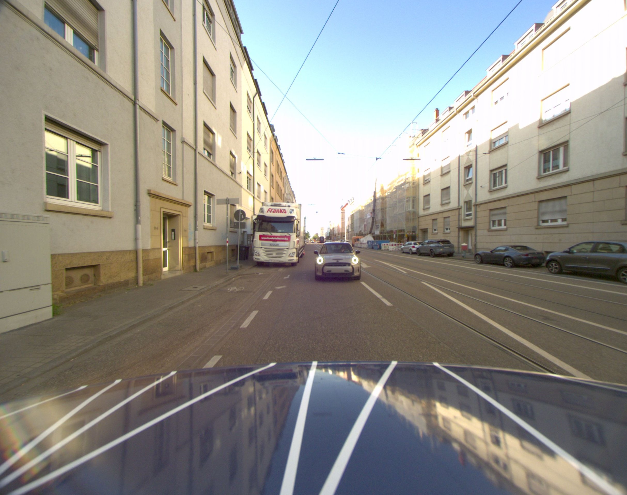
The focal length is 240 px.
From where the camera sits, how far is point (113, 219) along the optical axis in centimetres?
623

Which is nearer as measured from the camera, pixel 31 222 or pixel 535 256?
pixel 31 222

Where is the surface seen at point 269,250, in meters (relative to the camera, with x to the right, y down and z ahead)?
(-2.38, 0.16, 12.83)

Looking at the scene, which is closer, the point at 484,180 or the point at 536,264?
the point at 536,264

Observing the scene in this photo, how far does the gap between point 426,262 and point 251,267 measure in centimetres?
1185

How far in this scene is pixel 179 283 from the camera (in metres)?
8.44

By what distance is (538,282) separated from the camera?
28.7 feet

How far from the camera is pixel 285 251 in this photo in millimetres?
12859

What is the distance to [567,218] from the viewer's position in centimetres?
1338

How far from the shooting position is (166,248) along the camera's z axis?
30.0ft

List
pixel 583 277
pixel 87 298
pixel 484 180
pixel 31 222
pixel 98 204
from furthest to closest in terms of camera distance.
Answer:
pixel 484 180
pixel 583 277
pixel 98 204
pixel 87 298
pixel 31 222

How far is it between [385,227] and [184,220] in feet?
126

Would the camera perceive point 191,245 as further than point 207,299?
Yes

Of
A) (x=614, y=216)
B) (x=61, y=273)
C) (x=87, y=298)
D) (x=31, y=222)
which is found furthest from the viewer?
(x=614, y=216)

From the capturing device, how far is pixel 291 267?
14.0m

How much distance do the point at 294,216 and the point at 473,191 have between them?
59.1 feet

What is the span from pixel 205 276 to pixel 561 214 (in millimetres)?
20067

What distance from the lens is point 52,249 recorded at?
474 centimetres

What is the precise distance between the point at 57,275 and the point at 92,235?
116 centimetres

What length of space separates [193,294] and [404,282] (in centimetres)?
707

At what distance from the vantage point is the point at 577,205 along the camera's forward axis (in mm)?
12883

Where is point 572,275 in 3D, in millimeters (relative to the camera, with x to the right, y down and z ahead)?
(11757, 1269, 10590)

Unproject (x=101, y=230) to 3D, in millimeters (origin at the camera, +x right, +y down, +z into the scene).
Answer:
(-5290, -425, 5901)
